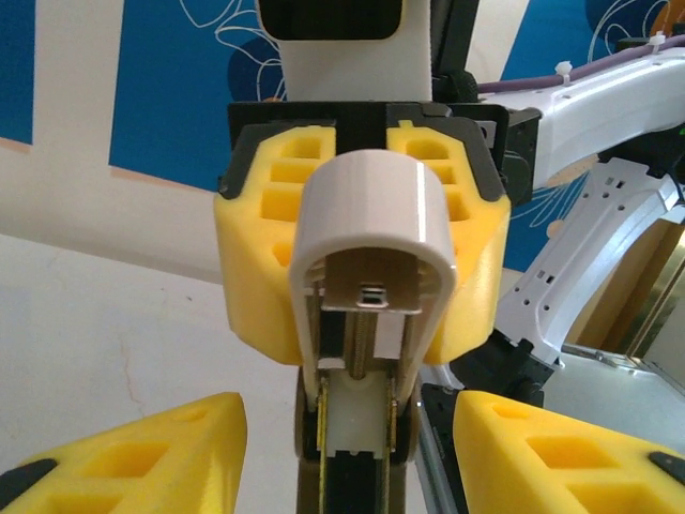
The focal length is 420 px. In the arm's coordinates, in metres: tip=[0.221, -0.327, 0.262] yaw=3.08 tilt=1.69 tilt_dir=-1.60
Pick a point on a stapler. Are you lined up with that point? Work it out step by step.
Stapler: pixel (370, 220)
Spot straight below the gripper: (350, 413)
Offset right in the picture ≈ -0.010 m (measured parallel to the ground, though from here the point appears right of the landing spot)
Offset up in the picture ≈ -0.027 m (measured parallel to the ground, though from here the point appears above the landing spot)
Picture right, in the arm's axes = (cos(yaw), sin(yaw)) = (cos(3.08), sin(3.08)) = (-0.998, 0.062)
Picture up, in the arm's axes = (-sin(yaw), cos(yaw)) = (-0.062, -0.998)
Move = offset right * picture right + offset up * picture up = -0.010 * (-0.998, 0.062) + (-0.027) * (-0.062, -0.998) = (0.012, 0.026) m
Goal = tip + move = (0.221, -0.327) + (0.012, 0.026) = (0.233, -0.301) m
Length of the move = sqrt(0.012^2 + 0.026^2) = 0.029 m
Lined up (within 0.02 m)? 0.029 >= 0.02, so no
